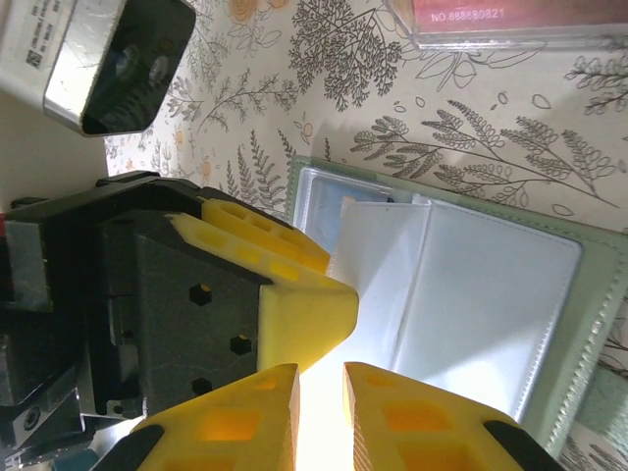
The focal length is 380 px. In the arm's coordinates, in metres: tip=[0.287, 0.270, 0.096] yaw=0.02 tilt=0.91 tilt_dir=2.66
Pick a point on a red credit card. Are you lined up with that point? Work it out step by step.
Red credit card: at (437, 15)
Going straight down, the gripper lands at: (472, 321)
Gap right in the image ~ -0.008 m
Gap up in the image ~ 0.112 m
Image right, in the arm's axes = (cos(yaw), sin(yaw)) = (cos(0.02), sin(0.02)) = (1.000, 0.020)
Image up, in the arm's axes = (-sin(yaw), cos(yaw)) = (-0.020, 1.000)
Move = gap right * image right + gap up * image up = -0.008 * (1.000, 0.020) + 0.112 * (-0.020, 1.000) = (-0.010, 0.112) m
Goal = tip + move = (0.287, 0.270) + (-0.010, 0.112) = (0.277, 0.382) m
Distance to move = sqrt((-0.010)**2 + 0.112**2) = 0.112 m
Lined up (within 0.02 m)? 0.112 >= 0.02, so no
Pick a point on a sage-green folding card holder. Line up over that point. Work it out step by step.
Sage-green folding card holder: at (601, 275)
Going straight down, the gripper lands at: (472, 321)
Gap right in the image ~ 0.038 m
Gap up in the image ~ 0.020 m
Image right, in the arm's axes = (cos(yaw), sin(yaw)) = (cos(0.02), sin(0.02)) = (1.000, 0.020)
Image up, in the arm's axes = (-sin(yaw), cos(yaw)) = (-0.020, 1.000)
Move = gap right * image right + gap up * image up = 0.038 * (1.000, 0.020) + 0.020 * (-0.020, 1.000) = (0.038, 0.021) m
Goal = tip + move = (0.287, 0.270) + (0.038, 0.021) = (0.325, 0.291) m
Distance to move = sqrt(0.038**2 + 0.021**2) = 0.043 m
Lined up before the move (within 0.02 m)? 0.043 >= 0.02, so no
